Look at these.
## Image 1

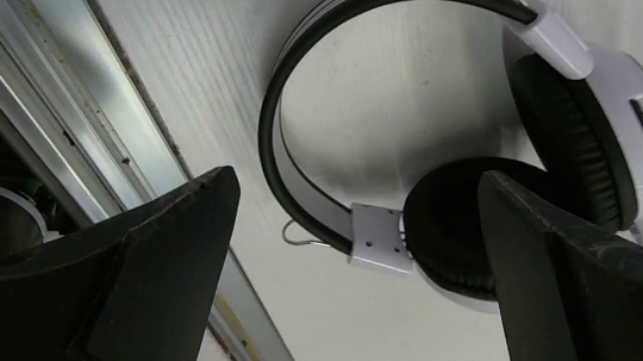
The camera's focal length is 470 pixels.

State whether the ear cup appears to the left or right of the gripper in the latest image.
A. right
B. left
A

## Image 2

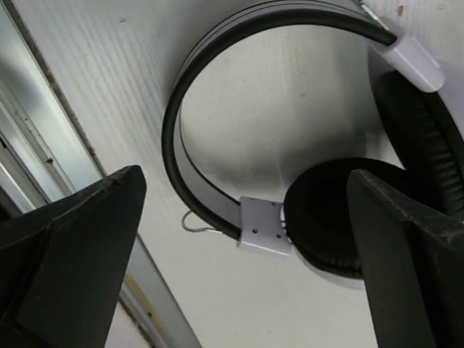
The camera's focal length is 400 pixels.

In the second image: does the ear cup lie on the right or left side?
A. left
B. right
B

